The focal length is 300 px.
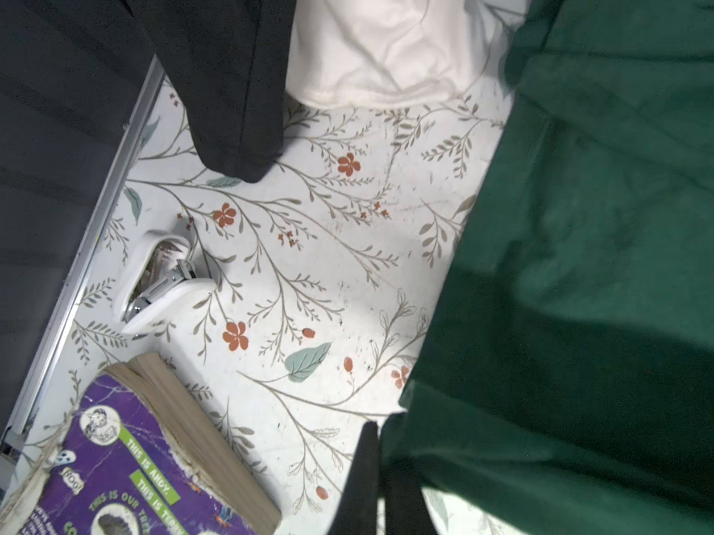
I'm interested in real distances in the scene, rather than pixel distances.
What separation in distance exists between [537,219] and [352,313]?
0.383ft

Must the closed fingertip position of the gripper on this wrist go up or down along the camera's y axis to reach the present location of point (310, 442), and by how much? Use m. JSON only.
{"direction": "down", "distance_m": 0.048}

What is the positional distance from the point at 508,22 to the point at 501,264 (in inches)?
5.53

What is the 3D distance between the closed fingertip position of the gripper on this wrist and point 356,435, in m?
0.094

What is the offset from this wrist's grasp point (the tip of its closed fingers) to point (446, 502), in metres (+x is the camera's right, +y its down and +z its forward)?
(0.043, 0.071, 0.069)

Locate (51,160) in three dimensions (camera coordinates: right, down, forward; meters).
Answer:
(-0.241, -0.080, 0.260)

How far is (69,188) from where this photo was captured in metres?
0.277

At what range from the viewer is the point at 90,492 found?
184mm

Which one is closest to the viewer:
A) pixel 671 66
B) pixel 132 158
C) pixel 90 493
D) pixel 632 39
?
pixel 671 66

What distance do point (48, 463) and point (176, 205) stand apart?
6.13 inches

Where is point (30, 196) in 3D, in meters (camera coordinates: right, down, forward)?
(-0.253, -0.052, 0.256)

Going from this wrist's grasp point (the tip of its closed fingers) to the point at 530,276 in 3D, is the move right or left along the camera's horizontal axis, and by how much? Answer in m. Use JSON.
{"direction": "right", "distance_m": 0.087}

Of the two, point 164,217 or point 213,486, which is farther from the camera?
point 164,217

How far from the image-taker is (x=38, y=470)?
18.5 centimetres

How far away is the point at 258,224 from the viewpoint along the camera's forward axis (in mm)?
205

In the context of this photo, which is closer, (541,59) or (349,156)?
(541,59)

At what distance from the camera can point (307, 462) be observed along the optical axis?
0.602 feet

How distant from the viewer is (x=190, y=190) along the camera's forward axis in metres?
0.219

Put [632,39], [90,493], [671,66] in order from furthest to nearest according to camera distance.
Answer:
[90,493] → [632,39] → [671,66]

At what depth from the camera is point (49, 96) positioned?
0.804 feet

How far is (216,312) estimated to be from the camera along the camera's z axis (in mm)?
206

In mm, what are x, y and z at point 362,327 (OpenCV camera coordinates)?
(4, 34, 183)

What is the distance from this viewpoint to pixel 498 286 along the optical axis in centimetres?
15.9

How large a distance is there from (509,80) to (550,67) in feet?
0.127

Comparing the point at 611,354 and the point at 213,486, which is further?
the point at 213,486

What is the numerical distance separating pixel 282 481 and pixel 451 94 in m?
0.241

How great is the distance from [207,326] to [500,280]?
0.609ft
